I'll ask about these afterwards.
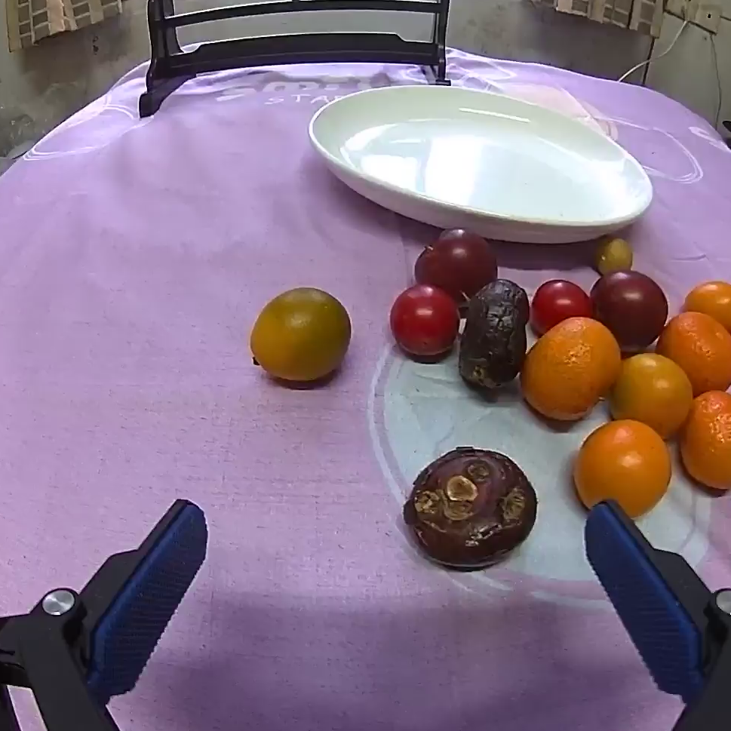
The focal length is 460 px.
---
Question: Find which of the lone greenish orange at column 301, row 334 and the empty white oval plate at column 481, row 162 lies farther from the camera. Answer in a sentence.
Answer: That's the empty white oval plate.

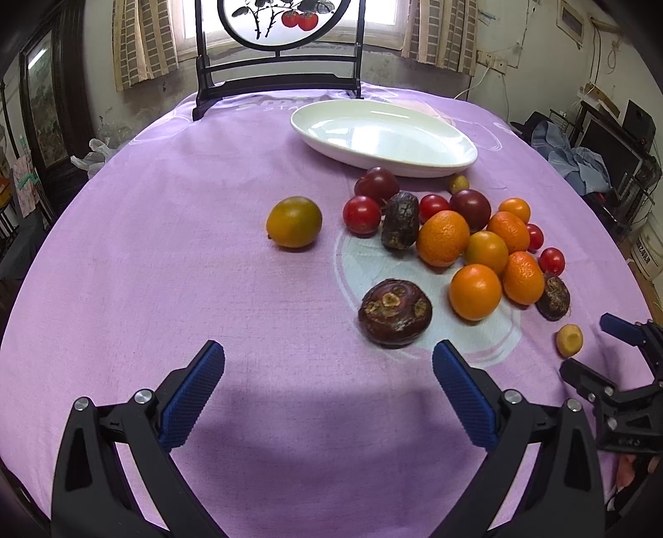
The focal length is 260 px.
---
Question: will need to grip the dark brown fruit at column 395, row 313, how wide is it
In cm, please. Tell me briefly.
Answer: About 4.2 cm.

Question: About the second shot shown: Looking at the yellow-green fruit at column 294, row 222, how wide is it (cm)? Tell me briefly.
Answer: Best guess: 3.7 cm.

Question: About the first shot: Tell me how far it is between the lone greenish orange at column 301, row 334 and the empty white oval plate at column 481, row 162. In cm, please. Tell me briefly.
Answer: Approximately 23.8 cm.

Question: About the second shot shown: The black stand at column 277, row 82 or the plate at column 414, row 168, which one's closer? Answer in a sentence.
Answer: The plate is nearer.

